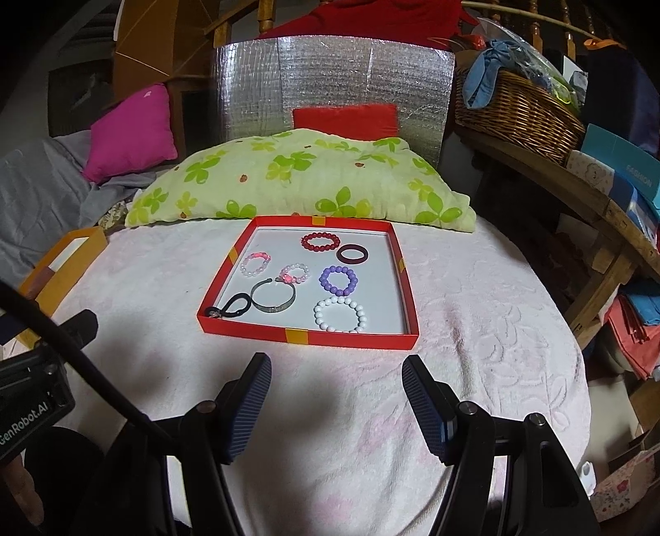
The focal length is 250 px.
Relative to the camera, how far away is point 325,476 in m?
0.19

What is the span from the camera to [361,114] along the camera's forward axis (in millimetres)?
804

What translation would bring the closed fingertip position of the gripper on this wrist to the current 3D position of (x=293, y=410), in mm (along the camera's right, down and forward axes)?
(-42, 84, 105)

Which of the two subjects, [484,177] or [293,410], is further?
[484,177]

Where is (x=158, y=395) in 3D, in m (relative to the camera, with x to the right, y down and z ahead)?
(-0.207, 0.123, 0.225)

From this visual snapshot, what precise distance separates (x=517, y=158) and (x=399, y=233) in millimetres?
415

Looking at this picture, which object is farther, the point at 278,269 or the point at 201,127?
the point at 201,127

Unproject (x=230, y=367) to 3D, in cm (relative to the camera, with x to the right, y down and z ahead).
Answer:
(-11.8, 8.9, 26.3)

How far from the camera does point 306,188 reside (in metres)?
0.50

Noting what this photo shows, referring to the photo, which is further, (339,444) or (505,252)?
(505,252)

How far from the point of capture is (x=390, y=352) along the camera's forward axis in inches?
11.44

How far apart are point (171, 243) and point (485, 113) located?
2.877 feet

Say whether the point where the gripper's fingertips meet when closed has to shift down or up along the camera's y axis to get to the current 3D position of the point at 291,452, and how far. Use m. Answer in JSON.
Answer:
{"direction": "down", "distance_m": 0.118}

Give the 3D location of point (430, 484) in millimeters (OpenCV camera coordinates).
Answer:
(95, 192, 183)

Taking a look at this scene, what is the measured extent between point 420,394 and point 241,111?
120.7cm

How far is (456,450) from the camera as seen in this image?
0.06 metres

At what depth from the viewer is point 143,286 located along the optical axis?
13.75 inches

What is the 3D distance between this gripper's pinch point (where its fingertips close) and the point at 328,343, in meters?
0.16

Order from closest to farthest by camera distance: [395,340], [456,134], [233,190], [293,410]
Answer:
[293,410]
[395,340]
[233,190]
[456,134]

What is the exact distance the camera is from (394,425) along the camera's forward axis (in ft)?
0.74

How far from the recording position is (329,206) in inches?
20.12

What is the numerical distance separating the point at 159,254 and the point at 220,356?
0.30 metres

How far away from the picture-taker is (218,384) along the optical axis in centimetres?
24.6

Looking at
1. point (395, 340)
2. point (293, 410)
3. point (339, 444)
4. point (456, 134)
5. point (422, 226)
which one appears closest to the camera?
point (339, 444)

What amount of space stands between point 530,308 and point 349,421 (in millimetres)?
387

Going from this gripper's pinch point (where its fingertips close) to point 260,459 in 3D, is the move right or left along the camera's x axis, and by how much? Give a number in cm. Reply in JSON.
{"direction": "left", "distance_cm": 7.2}

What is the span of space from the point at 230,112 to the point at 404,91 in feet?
2.45
